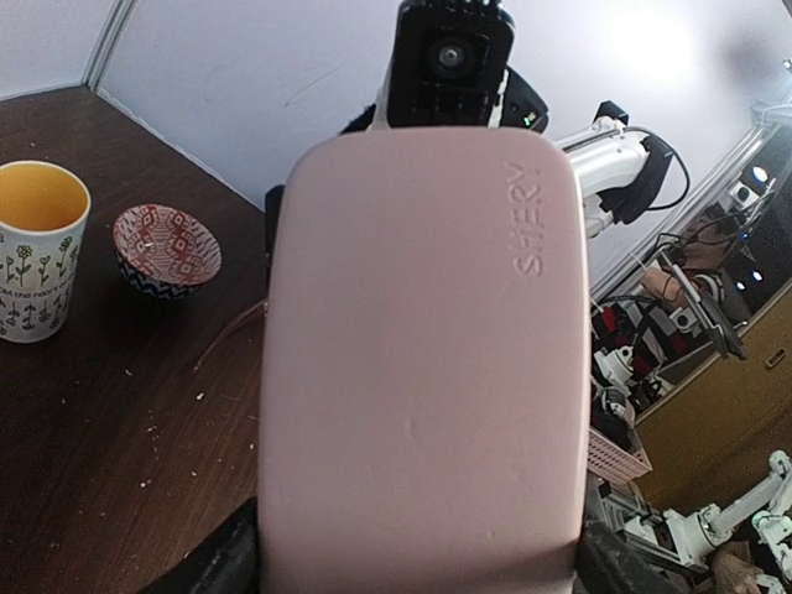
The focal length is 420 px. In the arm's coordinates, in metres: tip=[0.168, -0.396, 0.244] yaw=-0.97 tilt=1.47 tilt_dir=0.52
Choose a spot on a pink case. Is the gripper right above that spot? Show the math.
Pink case: at (425, 402)
Spot straight below the gripper: (410, 525)
Offset right in the picture ~ -0.022 m, after correcting for the viewing angle (in raw pixels, the point is right of the landing spot)
Offset up in the picture ~ 0.004 m
Picture right, in the arm's axes = (cos(yaw), sin(yaw)) = (cos(-0.97), sin(-0.97)) = (0.565, -0.825)
Picture up, in the arm's axes = (-sin(yaw), cos(yaw)) = (0.825, 0.565)
Move = offset right * picture right + offset up * picture up = -0.022 * (0.565, -0.825) + 0.004 * (0.825, 0.565) = (-0.009, 0.020) m
Target = tip + move = (0.168, -0.396) + (-0.009, 0.020) = (0.159, -0.376) m
Distance to move = sqrt((-0.009)**2 + 0.020**2) = 0.022 m
Lined up (within 0.02 m)? 0.022 >= 0.02, so no
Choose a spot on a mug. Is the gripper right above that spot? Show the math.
Mug: at (51, 215)
Spot straight below the gripper: (410, 525)
Offset right in the picture ~ -0.246 m
Offset up in the picture ~ 0.190 m
Picture right, in the arm's axes = (cos(yaw), sin(yaw)) = (cos(-0.97), sin(-0.97)) = (0.565, -0.825)
Picture up, in the arm's axes = (-sin(yaw), cos(yaw)) = (0.825, 0.565)
Move = offset right * picture right + offset up * picture up = -0.246 * (0.565, -0.825) + 0.190 * (0.825, 0.565) = (0.018, 0.310) m
Target = tip + move = (0.168, -0.396) + (0.018, 0.310) = (0.186, -0.086) m
Distance to move = sqrt(0.018**2 + 0.310**2) = 0.311 m
Lined up (within 0.02 m)? 0.311 >= 0.02, so no
